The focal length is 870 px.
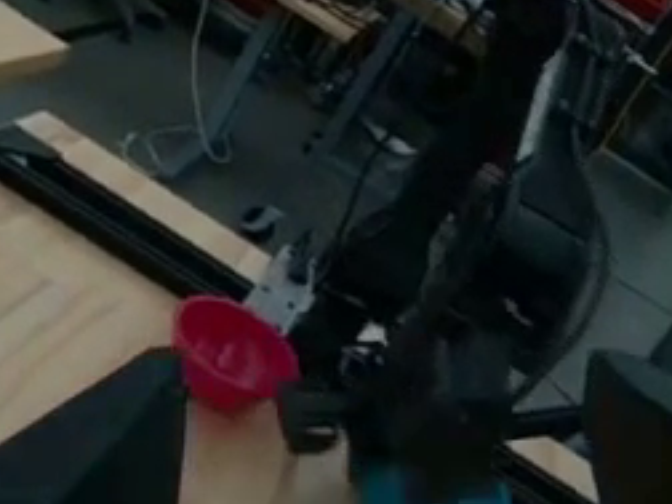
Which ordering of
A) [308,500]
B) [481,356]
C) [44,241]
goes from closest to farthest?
[481,356], [308,500], [44,241]

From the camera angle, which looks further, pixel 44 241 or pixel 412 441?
pixel 44 241

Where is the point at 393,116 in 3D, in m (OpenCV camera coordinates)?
(0.234, -0.561, 3.564)

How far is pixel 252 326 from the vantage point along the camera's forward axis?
2.500ft

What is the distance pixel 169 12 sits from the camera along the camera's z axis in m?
4.171

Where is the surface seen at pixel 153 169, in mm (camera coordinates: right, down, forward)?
(-651, -295, 3068)

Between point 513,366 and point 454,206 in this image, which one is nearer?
point 513,366

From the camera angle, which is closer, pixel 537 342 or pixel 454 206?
pixel 537 342

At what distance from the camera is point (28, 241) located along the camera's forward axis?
2.531 feet

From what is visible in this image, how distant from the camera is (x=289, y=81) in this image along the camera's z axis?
456.1 cm

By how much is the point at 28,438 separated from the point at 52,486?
0.011 m

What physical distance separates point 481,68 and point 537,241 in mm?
249

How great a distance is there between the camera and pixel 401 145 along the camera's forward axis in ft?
11.709

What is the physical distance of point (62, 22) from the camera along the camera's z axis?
3.720 meters

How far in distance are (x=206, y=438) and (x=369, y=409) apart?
0.154m

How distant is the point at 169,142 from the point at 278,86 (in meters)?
1.315

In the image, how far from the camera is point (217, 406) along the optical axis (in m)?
0.710

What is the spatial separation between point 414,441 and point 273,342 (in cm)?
25.9

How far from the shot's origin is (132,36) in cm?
404.5

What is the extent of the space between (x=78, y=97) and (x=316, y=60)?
1471mm

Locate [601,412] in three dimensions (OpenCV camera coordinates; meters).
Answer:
(0.031, 0.019, 0.102)

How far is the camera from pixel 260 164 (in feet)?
11.866

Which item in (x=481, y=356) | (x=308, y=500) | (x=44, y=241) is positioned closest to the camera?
(x=481, y=356)
